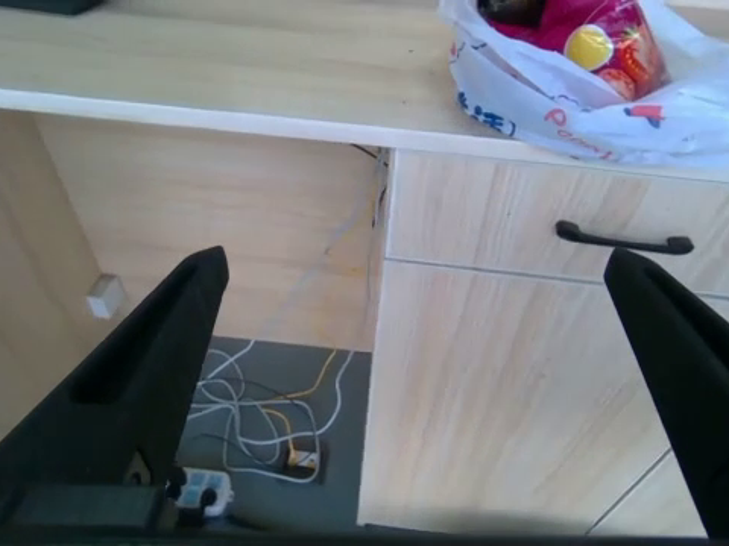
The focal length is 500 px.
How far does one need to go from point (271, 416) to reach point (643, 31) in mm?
1156

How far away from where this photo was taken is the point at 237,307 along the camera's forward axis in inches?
53.88

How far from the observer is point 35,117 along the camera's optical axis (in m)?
1.018

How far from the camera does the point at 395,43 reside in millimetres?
591

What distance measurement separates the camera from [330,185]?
105.2 cm

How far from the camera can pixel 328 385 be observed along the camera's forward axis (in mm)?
1347

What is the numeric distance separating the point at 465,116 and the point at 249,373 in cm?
108.8

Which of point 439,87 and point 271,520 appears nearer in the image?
point 439,87

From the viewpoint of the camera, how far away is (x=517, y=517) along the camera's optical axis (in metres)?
0.956

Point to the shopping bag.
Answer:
[688,106]

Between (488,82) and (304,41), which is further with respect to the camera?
(304,41)

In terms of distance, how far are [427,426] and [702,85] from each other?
0.573 m

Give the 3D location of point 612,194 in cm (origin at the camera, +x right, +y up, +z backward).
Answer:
(22.9, 7.2, -44.9)

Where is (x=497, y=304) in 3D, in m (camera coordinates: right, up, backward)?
(0.153, -0.036, -0.562)

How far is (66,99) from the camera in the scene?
1.505 ft

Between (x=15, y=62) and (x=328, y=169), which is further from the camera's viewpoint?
(x=328, y=169)

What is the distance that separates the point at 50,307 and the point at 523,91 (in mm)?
1171

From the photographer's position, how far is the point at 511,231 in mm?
491
